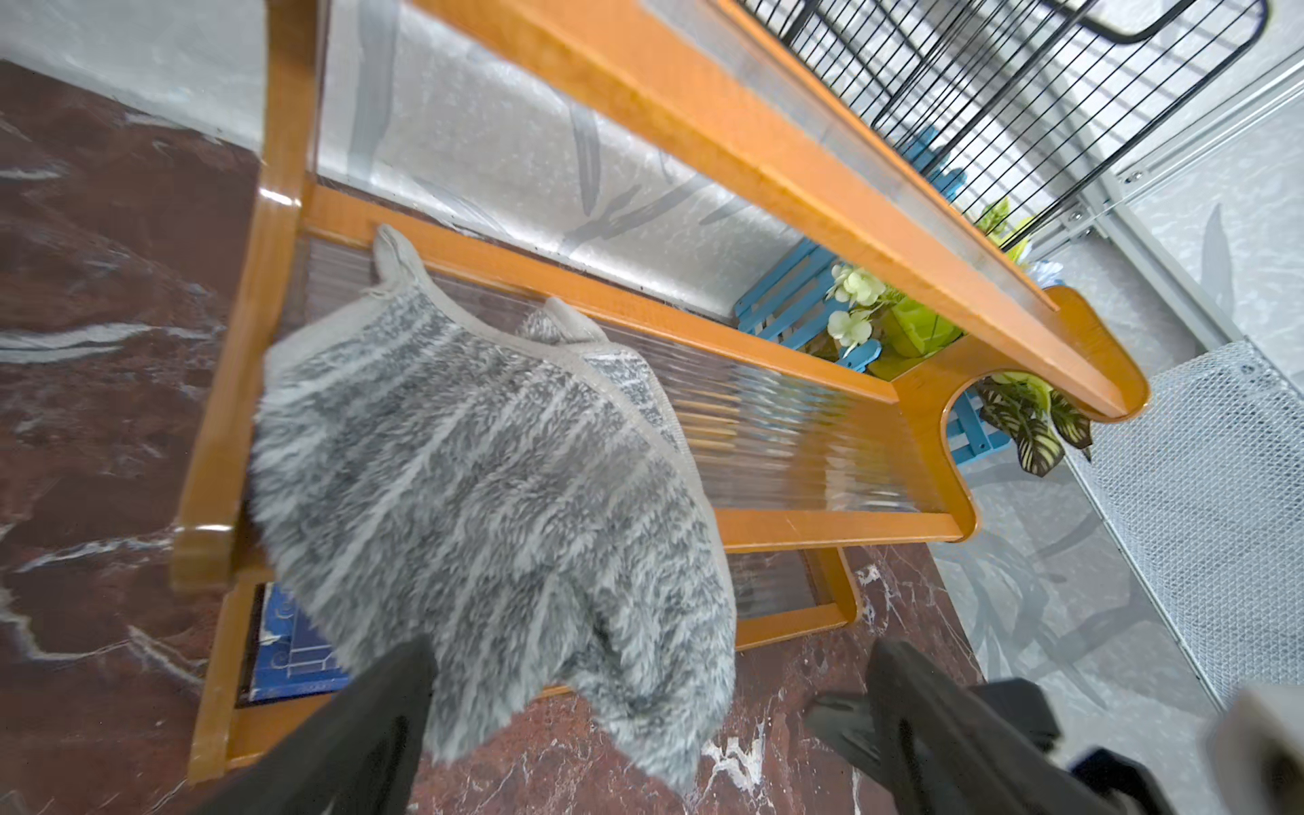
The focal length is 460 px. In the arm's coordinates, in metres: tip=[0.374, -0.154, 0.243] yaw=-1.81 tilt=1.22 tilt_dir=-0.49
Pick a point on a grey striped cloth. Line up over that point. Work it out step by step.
Grey striped cloth: at (482, 507)
Spot straight below the gripper: (542, 698)
Error right in the image ≈ -0.030 m
Error up in the image ≈ 0.043 m
Image right, in the arm's axes = (cos(yaw), sin(yaw)) = (cos(-1.81), sin(-1.81)) = (-0.237, -0.972)
Image up, in the arm's axes = (-sin(yaw), cos(yaw)) = (0.972, -0.237)
Move = error right × image right + error up × image up = -0.030 × (-0.237, -0.972) + 0.043 × (0.972, -0.237) = (0.049, 0.019) m
Goal = tip + move = (0.374, -0.154) + (0.049, 0.019) = (0.423, -0.135) m
Length of the move = √(0.049² + 0.019²) = 0.053 m
Already lined up (within 0.02 m)? 0.053 ≥ 0.02, so no
